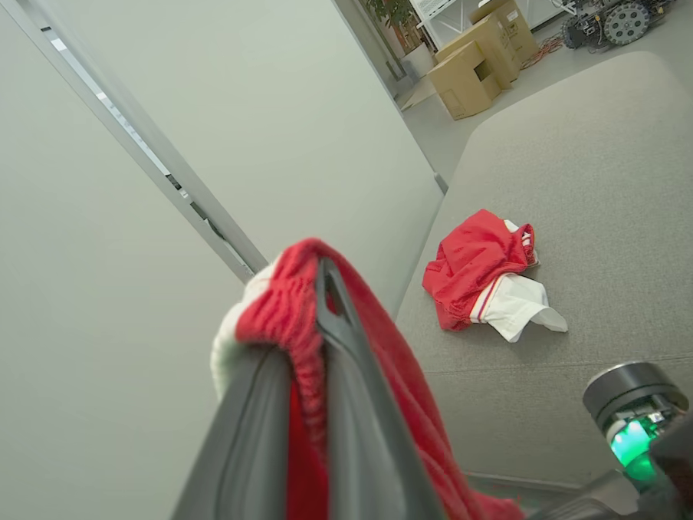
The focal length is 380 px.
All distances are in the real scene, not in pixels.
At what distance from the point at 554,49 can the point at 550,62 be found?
23.9cm

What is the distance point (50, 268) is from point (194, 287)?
23.8cm

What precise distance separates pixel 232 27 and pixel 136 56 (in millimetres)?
313

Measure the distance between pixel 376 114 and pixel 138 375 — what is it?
1.121m

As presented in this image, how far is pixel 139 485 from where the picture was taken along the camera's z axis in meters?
0.532

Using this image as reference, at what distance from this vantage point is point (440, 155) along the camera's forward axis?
240.7 centimetres

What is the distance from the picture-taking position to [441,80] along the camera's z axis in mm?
2485

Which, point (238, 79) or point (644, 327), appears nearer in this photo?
point (644, 327)

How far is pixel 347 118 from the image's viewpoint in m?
1.180

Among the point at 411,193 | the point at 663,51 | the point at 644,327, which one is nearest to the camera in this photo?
the point at 644,327

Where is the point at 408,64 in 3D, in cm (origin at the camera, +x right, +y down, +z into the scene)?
(69.4, -219.7, 421.3)

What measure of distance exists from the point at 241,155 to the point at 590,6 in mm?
2710

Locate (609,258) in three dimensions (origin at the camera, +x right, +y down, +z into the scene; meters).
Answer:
(0.348, -0.003, 0.533)

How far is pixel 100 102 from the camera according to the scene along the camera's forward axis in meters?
0.608

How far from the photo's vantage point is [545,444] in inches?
20.86

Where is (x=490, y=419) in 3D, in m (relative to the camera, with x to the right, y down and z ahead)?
(0.200, 0.224, 0.554)

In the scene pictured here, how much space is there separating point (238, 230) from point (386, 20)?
4.091 meters

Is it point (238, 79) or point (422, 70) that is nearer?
point (238, 79)

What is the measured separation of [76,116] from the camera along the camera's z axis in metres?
0.568

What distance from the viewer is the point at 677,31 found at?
1.942m

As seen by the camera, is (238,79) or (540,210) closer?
(540,210)

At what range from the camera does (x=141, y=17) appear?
701mm

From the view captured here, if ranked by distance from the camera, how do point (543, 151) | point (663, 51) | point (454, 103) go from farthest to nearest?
1. point (454, 103)
2. point (663, 51)
3. point (543, 151)
